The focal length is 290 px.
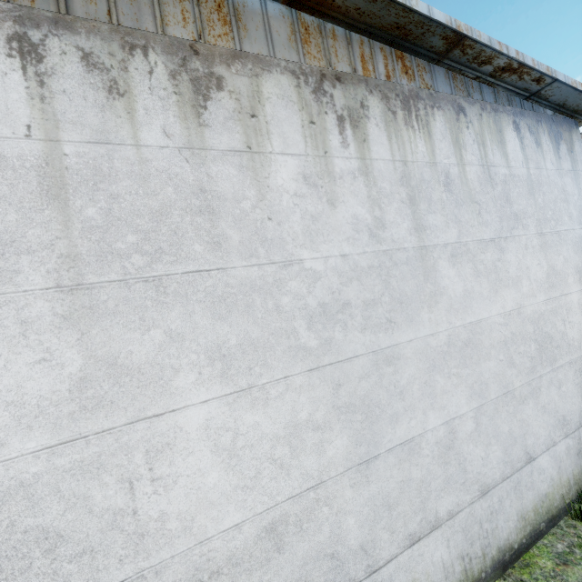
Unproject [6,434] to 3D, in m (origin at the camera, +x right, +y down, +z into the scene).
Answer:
(-2.35, 1.18, 2.40)

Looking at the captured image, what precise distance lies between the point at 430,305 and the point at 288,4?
4710 mm

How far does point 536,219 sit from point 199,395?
23.6ft

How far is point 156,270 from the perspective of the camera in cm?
299

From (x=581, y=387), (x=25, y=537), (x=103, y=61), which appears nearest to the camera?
(x=25, y=537)

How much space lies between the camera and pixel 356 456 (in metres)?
3.72

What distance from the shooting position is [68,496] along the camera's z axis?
252cm

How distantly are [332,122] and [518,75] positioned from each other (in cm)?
443

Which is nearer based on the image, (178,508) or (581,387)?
(178,508)

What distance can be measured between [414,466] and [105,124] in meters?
5.62

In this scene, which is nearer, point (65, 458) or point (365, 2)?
point (65, 458)

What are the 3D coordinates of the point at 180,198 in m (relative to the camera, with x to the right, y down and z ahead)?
(-1.20, -1.00, 3.16)

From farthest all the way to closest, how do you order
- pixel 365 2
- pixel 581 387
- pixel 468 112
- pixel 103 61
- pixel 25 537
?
1. pixel 581 387
2. pixel 468 112
3. pixel 365 2
4. pixel 103 61
5. pixel 25 537

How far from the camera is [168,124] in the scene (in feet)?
10.4

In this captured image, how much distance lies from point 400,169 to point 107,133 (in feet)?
12.9

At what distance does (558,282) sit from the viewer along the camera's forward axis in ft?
20.1

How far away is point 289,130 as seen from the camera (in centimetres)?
380

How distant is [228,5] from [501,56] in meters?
4.75

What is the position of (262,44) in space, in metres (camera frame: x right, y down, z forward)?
(-0.37, -3.20, 3.77)

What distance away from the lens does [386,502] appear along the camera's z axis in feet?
12.6

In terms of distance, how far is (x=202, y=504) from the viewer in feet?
9.66

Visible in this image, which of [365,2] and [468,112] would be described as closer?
[365,2]

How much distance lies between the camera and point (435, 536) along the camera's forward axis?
411cm
